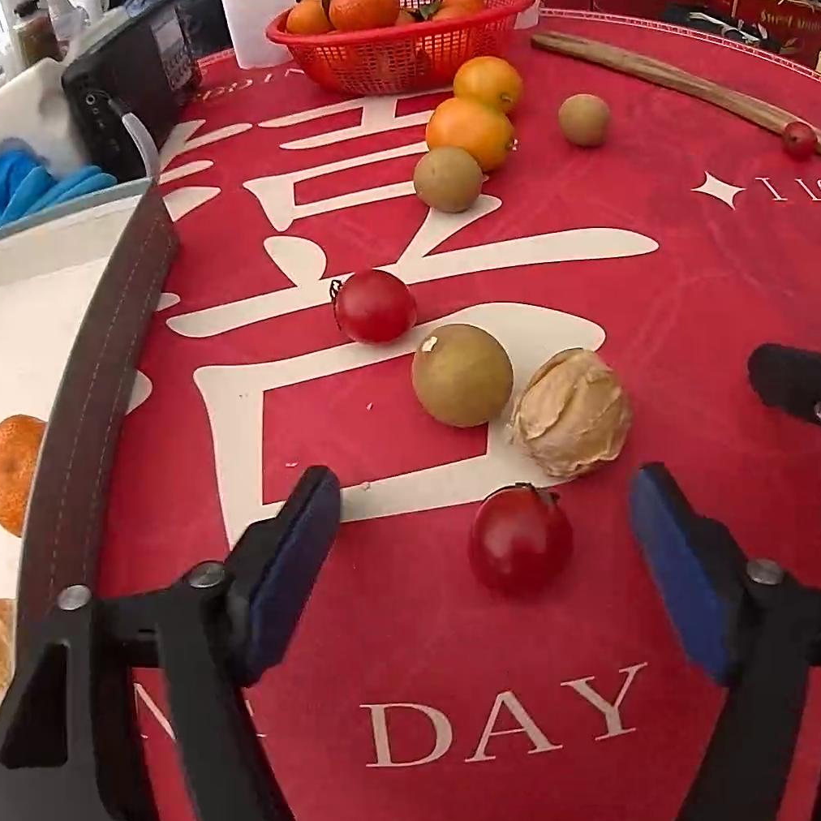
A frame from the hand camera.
**Picture the camera frozen in place: which way must the husked fruit near (571, 413) move to reach the horizontal centre of the image?**
Left

**Hey, can you tell me whether the red basket near (407, 36) is closer to the camera or farther from it than the husked fruit near (571, 413)?**
Farther

**To get the red basket near (407, 36) to the husked fruit near (571, 413), which way does it have to go in the frame: down or up?**
Down

**The husked fruit near (571, 413) is the target. Which way does the red basket near (407, 36) have to move in the image to reach it, right or left?**
Right

**The direction from the red basket near (407, 36) to the brown round fruit near (462, 374) in the image: down or up?**
Down

**The brown round fruit near (462, 374) narrower than 1 centimetre?**
No

**To get the red basket near (407, 36) over to the brown round fruit near (462, 374), would it have to move closer to the camera or farther from the camera?**
Closer

